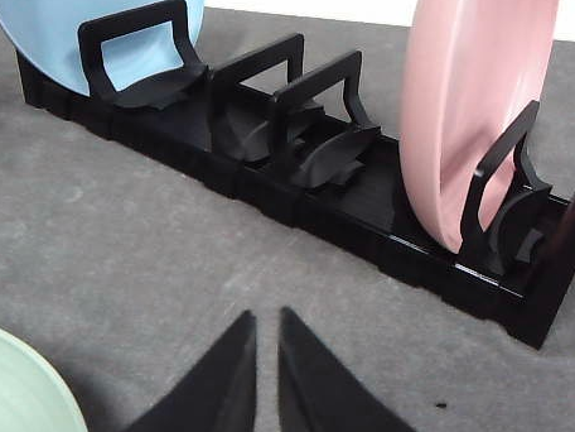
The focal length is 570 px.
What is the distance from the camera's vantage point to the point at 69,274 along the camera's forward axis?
29.4 cm

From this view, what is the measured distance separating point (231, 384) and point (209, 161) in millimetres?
292

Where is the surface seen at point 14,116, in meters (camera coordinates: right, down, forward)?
(-0.207, -0.075, 0.424)

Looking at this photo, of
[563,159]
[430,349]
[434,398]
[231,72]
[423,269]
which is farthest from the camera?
[563,159]

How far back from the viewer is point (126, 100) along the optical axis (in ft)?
1.372

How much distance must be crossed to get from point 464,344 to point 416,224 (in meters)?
0.068

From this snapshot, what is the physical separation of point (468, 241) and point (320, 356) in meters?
0.215

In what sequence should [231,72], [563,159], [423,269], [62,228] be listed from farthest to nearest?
[563,159] > [231,72] > [62,228] > [423,269]

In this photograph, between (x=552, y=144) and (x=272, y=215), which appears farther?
(x=552, y=144)

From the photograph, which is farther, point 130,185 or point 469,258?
point 130,185

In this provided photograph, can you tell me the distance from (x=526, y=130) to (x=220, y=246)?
186 mm

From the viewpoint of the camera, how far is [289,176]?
13.29 inches

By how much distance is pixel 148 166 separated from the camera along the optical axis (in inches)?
15.19

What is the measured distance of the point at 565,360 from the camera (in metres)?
0.279

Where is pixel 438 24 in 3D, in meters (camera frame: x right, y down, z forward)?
(0.057, -0.072, 0.215)

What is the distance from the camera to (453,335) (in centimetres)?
28.5

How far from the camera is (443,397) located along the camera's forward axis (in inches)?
10.06

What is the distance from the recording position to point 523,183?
349mm

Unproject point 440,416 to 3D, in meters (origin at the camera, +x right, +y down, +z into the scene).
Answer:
(0.064, 0.084, 0.248)

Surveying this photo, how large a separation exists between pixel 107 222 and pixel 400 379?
18.4 centimetres

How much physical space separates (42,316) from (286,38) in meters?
0.240

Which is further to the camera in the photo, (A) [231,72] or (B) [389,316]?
(A) [231,72]

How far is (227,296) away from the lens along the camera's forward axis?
293mm
